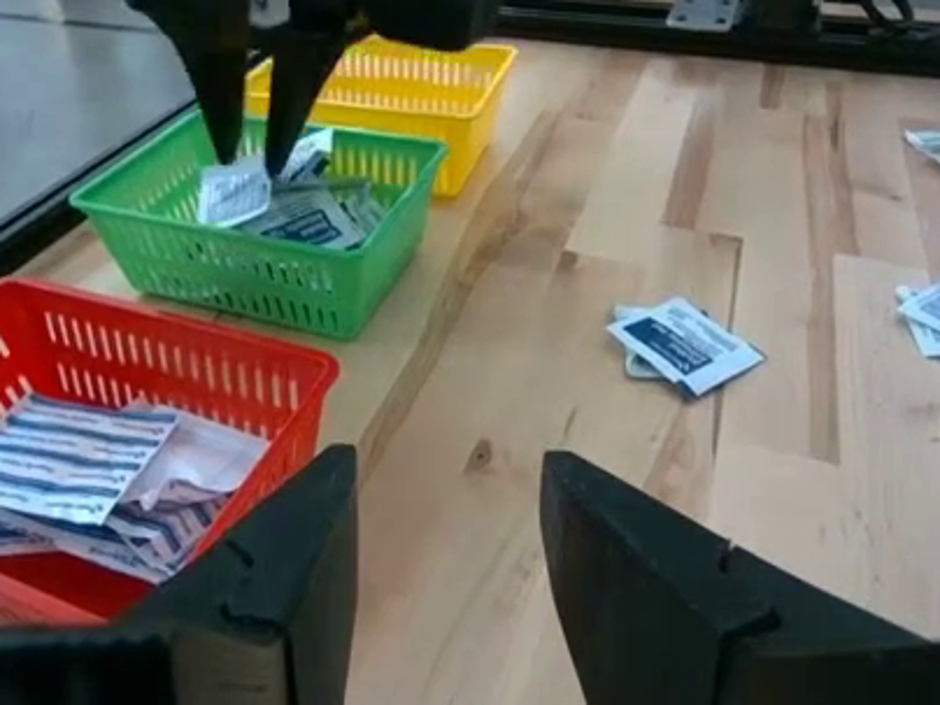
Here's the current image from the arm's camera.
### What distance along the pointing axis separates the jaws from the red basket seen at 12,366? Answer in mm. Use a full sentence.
In the pointing direction, the distance still to close between the jaws and the red basket seen at 12,366 is 183 millimeters.

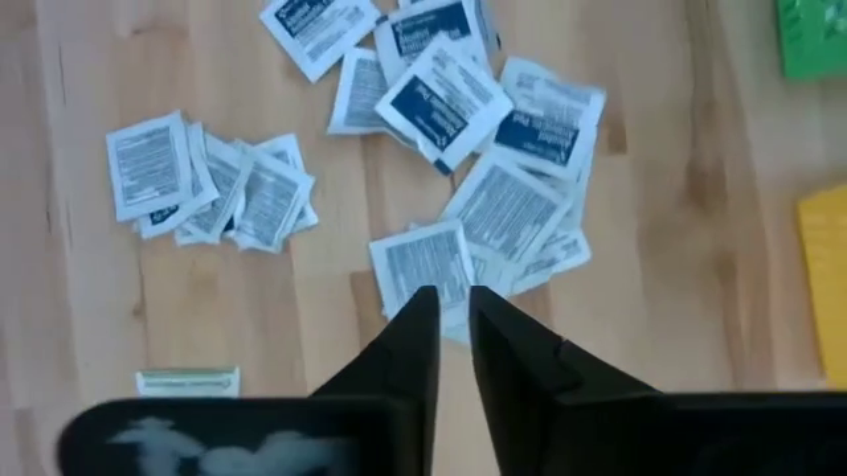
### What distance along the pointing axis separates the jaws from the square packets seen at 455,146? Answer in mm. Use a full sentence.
In the pointing direction, the distance still to close between the jaws and the square packets seen at 455,146 is 115 millimeters.

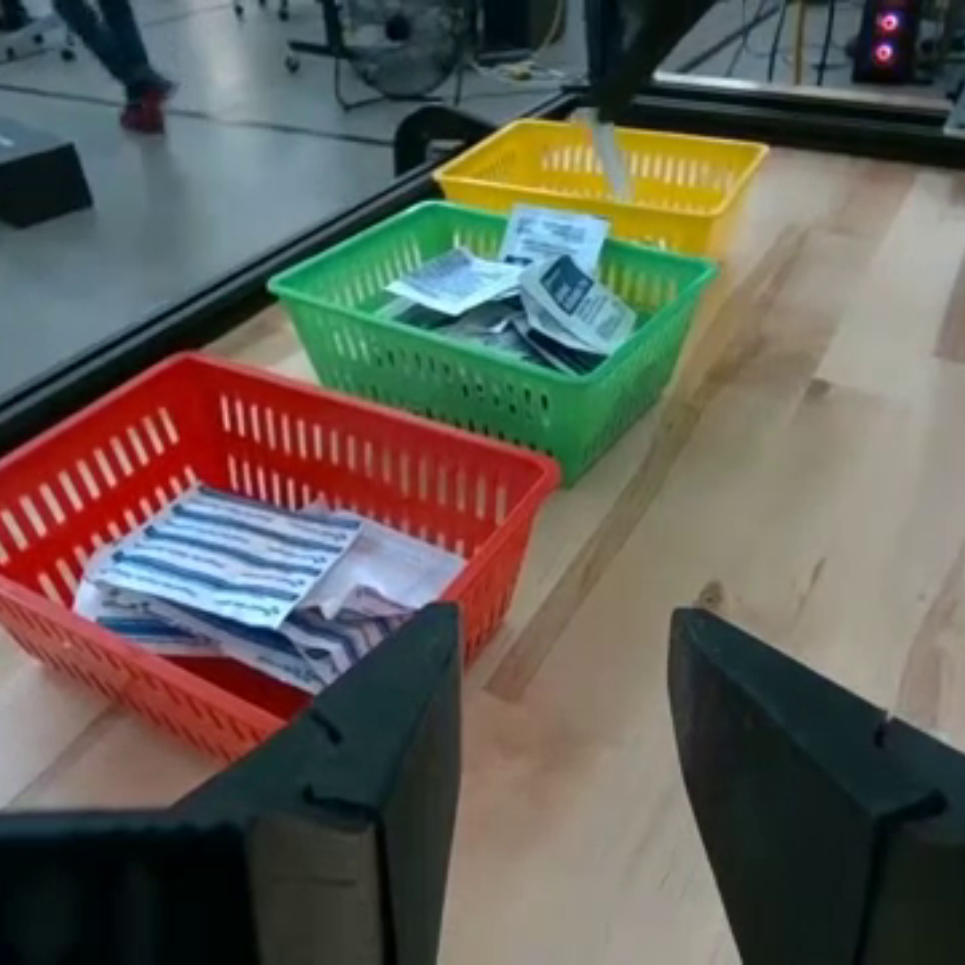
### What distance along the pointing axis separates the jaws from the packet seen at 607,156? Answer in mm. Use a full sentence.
In the pointing direction, the distance still to close between the jaws and the packet seen at 607,156 is 410 millimeters.

